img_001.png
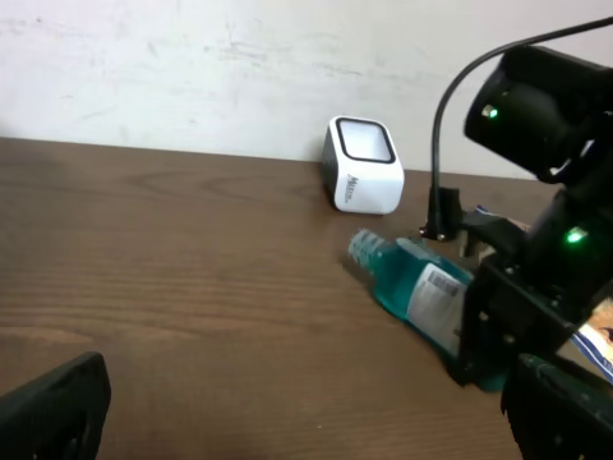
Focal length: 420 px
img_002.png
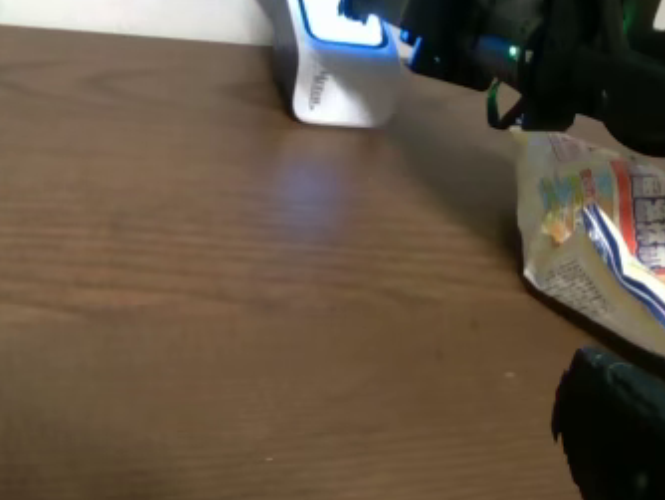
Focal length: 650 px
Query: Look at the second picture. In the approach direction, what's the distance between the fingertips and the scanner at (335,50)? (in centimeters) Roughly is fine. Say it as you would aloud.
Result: forty-one centimetres
